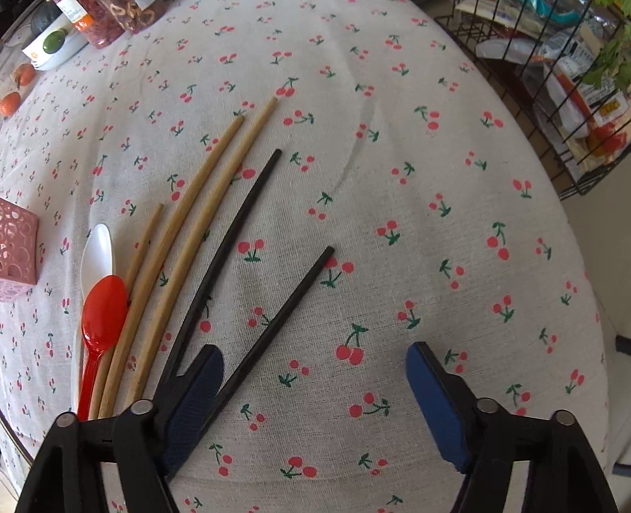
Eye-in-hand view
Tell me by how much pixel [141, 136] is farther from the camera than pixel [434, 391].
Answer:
around 8.0 centimeters
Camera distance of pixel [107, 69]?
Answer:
around 19.2 centimeters
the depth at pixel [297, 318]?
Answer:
around 13.3 centimeters
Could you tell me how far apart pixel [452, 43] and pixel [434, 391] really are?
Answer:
around 23.0 centimeters
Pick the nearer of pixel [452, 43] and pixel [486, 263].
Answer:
pixel [486, 263]
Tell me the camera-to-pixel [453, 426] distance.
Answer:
around 7.0 centimeters
